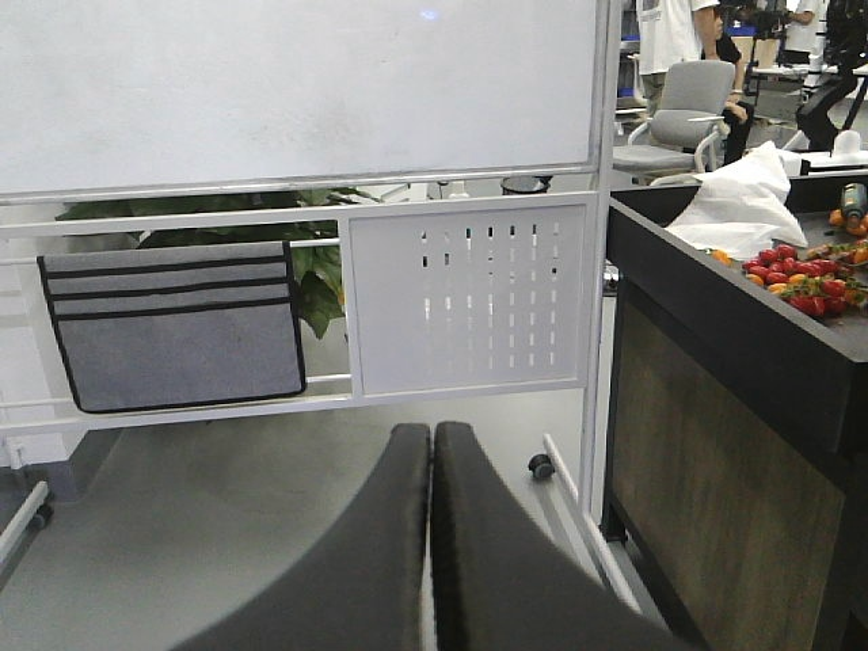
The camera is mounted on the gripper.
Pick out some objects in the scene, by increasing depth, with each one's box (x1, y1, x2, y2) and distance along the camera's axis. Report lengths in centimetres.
white rolling whiteboard: [0, 0, 602, 194], 102.8 cm
gray fabric pouch: [38, 241, 307, 414], 115.8 cm
white plastic bag: [667, 141, 807, 259], 117.9 cm

